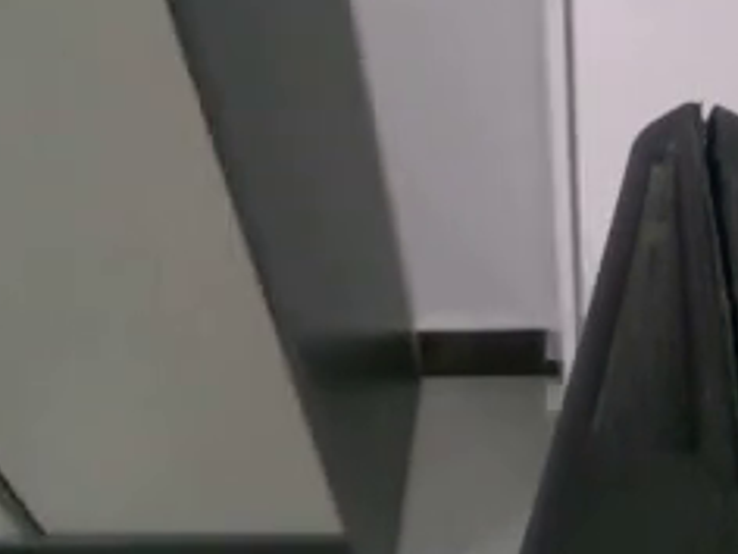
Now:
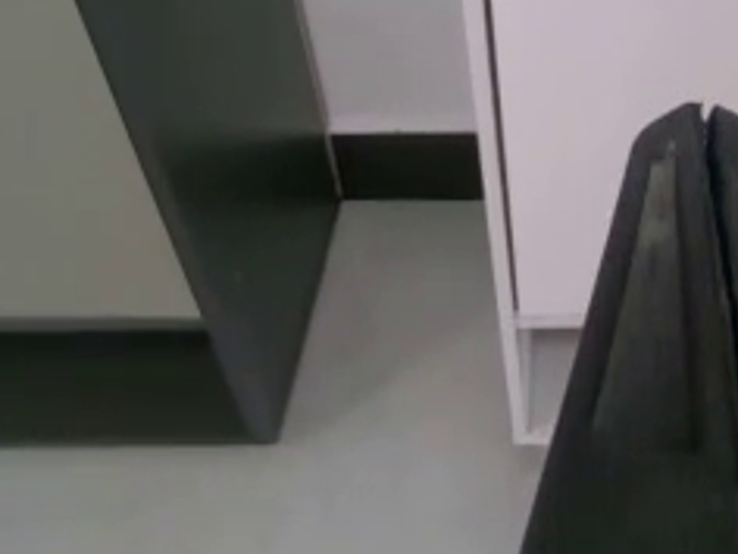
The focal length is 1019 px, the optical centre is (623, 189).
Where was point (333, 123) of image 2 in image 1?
[419, 321]
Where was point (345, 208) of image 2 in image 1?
[426, 386]
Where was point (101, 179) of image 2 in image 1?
[283, 450]
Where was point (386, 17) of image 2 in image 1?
[466, 248]
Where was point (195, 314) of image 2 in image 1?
[339, 529]
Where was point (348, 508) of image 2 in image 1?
out of view
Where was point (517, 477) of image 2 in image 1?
out of view
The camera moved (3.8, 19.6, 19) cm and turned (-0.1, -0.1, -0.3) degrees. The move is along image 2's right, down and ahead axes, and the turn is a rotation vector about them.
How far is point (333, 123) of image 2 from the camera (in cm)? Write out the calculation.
Same point in image 1: (419, 321)
Lens distortion: small
With the camera's turn undone = (419, 321) rotated by (0.1, 0.1, 0.3) degrees = (420, 318)
Shift in y = 318 - 123 = 195 px
Pixels from centre = 318 - 189 = 129 px
Depth = (focal length · move down - pixels from centre · move ahead) / shift = (1019 · 19.6 - 129 · 19) / 195 = (19972.4 - 2451) / 195 = 17521.4 / 195 = 89.9 cm
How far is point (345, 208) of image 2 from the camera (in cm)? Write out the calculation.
Same point in image 1: (426, 386)
Lens distortion: small
With the camera's turn undone = (426, 386) rotated by (0.1, 0.1, 0.3) degrees = (427, 383)
Shift in y = 383 - 208 = 175 px
Pixels from centre = 383 - 189 = 194 px
Depth = (focal length · move down - pixels from centre · move ahead) / shift = (1019 · 19.6 - 194 · 19) / 175 = (19972.4 - 3686) / 175 = 16286.4 / 175 = 93.1 cm
